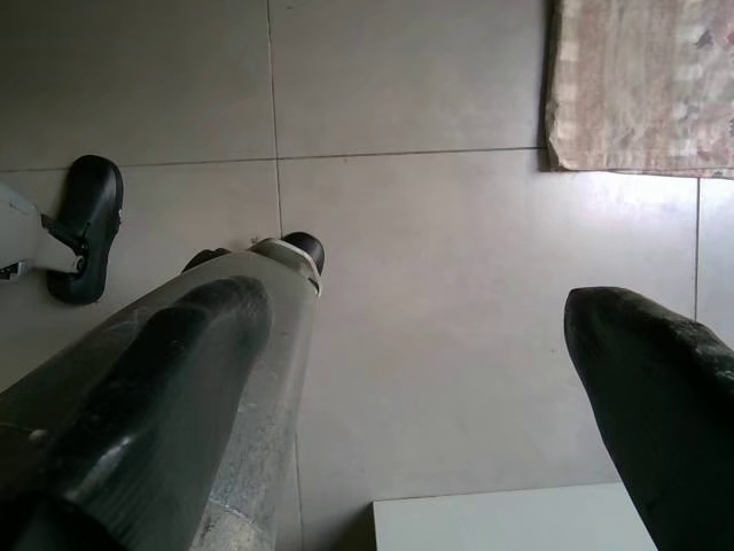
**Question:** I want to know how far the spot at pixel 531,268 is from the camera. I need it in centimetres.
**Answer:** Approximately 64.9 centimetres.

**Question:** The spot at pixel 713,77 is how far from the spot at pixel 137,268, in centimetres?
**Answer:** Somewhere around 82.8 centimetres.

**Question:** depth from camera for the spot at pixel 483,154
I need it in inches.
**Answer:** That's 24.7 inches.

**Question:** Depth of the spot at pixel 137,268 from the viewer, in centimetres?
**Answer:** 62.5 centimetres from the camera.

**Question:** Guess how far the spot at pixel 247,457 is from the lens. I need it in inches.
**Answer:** 4.1 inches, roughly.

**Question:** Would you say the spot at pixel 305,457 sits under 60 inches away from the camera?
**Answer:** yes

